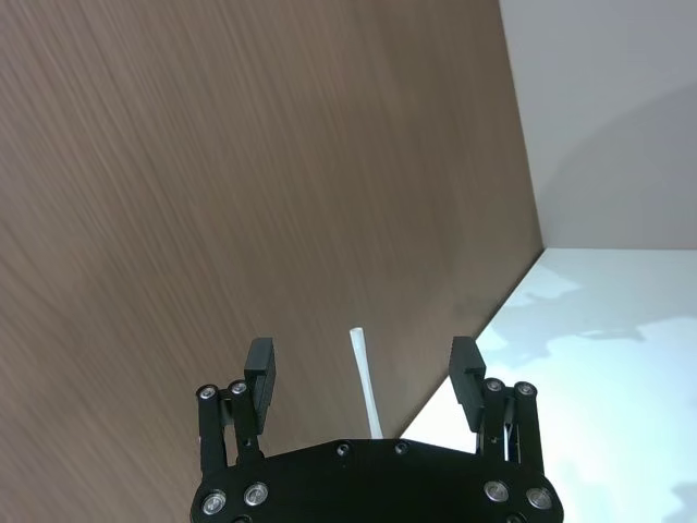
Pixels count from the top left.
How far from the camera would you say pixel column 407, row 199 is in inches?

About 18.8 inches

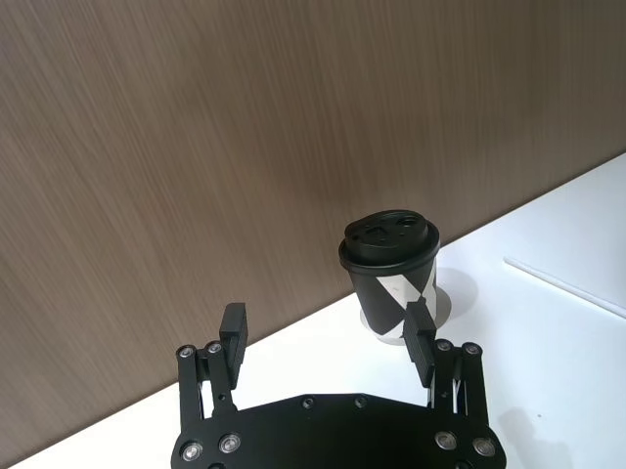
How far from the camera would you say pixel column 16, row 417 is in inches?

About 13.4 inches

